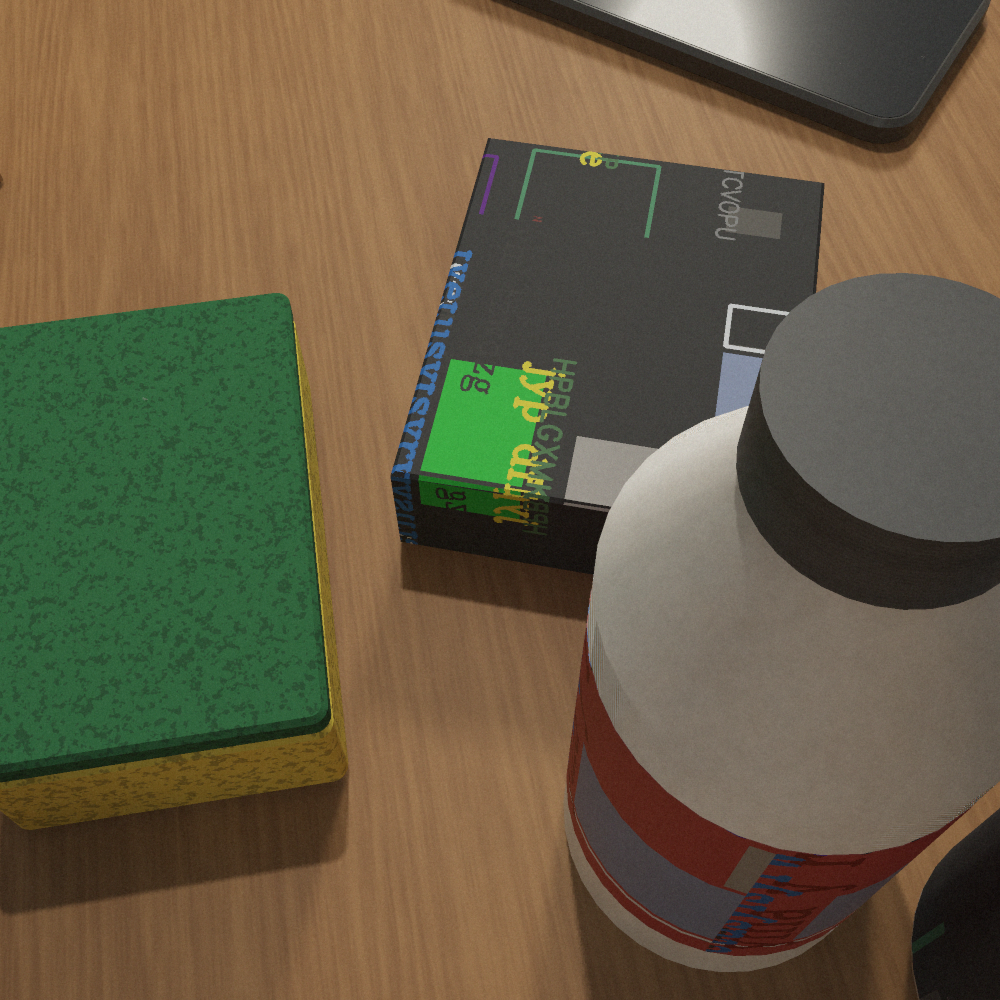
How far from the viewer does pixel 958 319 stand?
0.371ft

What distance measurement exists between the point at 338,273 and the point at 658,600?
0.579ft

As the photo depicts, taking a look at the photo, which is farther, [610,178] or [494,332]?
[610,178]

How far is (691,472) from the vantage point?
0.435ft

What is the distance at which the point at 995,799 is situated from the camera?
21.8 centimetres

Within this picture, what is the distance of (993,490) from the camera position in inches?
4.06

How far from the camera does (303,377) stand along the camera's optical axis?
0.25 meters

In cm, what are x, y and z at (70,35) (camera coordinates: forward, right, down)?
(33.0, -11.9, -12.9)

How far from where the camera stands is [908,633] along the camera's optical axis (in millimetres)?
116

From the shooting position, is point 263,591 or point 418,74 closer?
point 263,591

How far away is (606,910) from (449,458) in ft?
0.28

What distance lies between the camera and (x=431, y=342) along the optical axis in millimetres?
240

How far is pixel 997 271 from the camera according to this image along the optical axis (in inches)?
11.19

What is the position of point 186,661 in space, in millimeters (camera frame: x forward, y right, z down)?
(198, -52, 27)

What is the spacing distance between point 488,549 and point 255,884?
0.253 ft

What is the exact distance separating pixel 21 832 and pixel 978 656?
0.17 m

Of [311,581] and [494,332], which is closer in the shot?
[311,581]
